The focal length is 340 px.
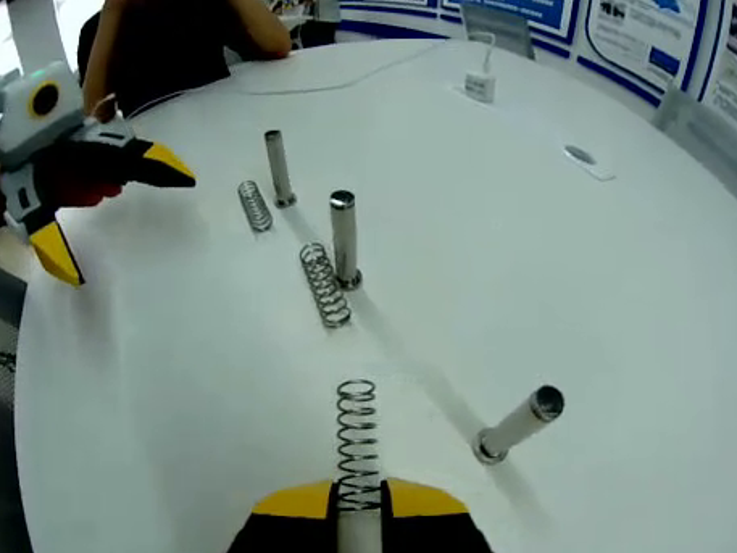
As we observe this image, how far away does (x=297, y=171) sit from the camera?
0.274 meters

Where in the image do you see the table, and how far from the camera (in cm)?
(644, 294), 19.3 cm

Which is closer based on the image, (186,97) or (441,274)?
(441,274)

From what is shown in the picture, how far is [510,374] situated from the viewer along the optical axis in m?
0.154

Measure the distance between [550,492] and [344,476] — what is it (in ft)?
0.310

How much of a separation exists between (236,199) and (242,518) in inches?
8.74

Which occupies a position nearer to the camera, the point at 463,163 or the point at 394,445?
the point at 394,445

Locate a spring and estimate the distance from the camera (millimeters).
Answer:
[357, 426], 138 millimeters

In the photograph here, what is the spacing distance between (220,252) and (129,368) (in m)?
0.095

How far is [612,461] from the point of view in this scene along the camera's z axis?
11.9 cm

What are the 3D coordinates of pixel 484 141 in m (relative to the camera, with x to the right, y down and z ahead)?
(0.121, -0.146, 0.325)

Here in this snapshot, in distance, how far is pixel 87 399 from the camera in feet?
0.450

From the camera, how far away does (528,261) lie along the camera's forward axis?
0.207 metres

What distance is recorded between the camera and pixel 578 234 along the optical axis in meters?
0.231

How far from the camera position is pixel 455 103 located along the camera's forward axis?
0.401 m

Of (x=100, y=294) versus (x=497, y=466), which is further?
(x=100, y=294)

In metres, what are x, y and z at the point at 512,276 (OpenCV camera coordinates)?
(0.088, -0.002, 0.198)

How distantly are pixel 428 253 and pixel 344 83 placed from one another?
1.243 ft

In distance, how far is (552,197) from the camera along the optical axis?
26.2cm
